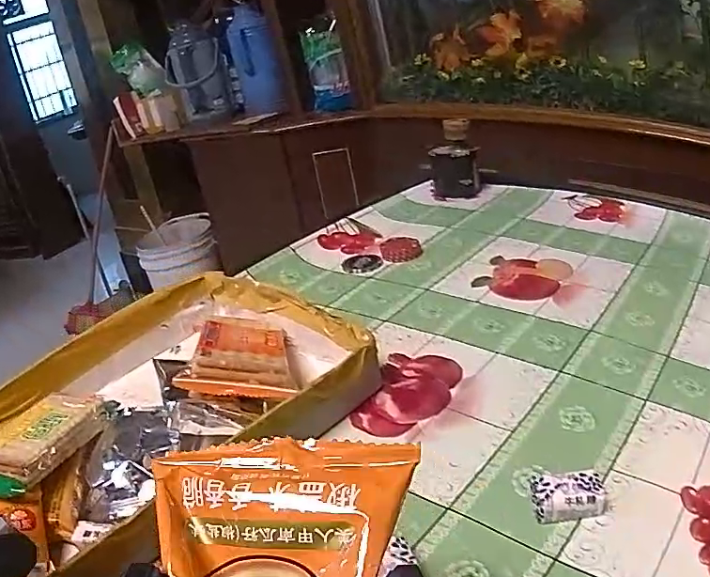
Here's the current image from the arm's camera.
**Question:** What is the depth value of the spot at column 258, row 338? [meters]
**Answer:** The camera is 0.367m from the spot at column 258, row 338.

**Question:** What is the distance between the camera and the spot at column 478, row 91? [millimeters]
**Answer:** About 1381mm.

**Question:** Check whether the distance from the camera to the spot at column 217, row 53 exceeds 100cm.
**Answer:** yes

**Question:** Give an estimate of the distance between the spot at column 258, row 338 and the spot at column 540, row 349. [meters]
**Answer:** Around 0.189m.

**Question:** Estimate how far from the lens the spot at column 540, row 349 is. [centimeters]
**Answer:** That's 38.1cm.

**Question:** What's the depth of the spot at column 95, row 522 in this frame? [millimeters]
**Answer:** I'd say 274mm.

